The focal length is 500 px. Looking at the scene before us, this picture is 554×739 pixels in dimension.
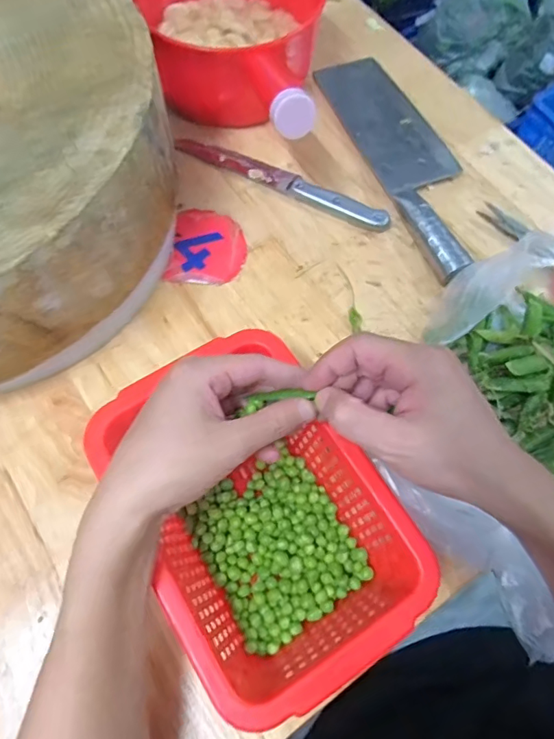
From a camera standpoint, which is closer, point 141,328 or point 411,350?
point 411,350

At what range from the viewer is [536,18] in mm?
1339

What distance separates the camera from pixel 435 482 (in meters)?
0.286

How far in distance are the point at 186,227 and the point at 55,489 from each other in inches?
10.82

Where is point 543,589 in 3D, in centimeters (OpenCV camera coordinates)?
(18.3, 15.1, 34.5)

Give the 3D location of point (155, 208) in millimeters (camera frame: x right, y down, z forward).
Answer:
(-100, -132, 414)

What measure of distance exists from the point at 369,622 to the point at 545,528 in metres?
0.122

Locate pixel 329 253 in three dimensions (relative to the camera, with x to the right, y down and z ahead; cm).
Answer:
(5.2, -11.6, 50.2)

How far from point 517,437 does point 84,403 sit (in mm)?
371

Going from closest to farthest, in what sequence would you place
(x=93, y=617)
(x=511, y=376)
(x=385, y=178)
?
(x=93, y=617) → (x=511, y=376) → (x=385, y=178)

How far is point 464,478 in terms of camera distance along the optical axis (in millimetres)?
283

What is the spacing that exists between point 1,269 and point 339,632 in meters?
0.312

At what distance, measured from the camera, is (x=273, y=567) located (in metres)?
0.378

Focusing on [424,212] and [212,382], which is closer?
[212,382]

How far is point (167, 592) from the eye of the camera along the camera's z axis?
31.1 cm

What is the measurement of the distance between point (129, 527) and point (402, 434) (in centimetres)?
16.0

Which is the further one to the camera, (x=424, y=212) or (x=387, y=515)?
(x=424, y=212)

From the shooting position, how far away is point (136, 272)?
41.9 cm

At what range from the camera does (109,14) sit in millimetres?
398

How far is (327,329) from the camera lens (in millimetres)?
467

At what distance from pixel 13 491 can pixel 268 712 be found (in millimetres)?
259

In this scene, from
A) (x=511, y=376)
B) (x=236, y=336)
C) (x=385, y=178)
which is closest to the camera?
(x=236, y=336)

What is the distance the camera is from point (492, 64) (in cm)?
136.1
